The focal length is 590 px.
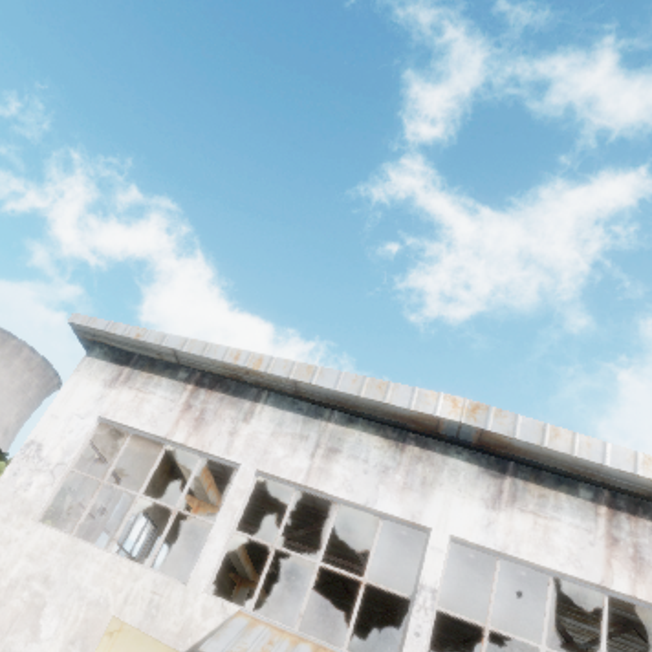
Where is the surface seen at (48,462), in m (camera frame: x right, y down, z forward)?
(-6.29, 3.11, 12.69)

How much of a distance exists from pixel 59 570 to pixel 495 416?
368 inches

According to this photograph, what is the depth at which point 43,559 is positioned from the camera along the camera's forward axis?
11395mm

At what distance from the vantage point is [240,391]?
13.7 m

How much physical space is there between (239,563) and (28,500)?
1071 cm

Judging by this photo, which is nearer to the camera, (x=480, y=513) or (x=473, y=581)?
(x=480, y=513)

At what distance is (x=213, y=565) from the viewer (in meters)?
11.3

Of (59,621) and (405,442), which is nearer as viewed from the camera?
(59,621)

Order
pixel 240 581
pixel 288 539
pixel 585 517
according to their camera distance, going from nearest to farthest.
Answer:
pixel 585 517 < pixel 288 539 < pixel 240 581

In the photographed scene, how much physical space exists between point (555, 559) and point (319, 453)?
4.84 metres

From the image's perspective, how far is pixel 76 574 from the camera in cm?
1121

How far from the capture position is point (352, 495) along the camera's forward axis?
39.7ft

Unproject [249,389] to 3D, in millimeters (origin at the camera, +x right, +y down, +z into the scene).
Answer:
(-1844, 1521, 13720)

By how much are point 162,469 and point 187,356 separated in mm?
7654

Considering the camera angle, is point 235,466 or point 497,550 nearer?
point 497,550

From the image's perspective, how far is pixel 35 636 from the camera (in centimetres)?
1054

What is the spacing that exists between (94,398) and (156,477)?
22.0 ft

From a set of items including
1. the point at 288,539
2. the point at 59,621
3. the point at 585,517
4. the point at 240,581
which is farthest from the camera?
the point at 240,581

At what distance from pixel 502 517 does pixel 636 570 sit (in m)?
2.34

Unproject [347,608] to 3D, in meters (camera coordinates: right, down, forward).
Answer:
(0.90, 13.96, 29.07)

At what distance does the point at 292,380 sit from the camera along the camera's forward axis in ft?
43.2

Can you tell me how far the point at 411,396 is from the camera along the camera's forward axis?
12762 millimetres

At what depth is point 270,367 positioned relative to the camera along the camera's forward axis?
13.3m
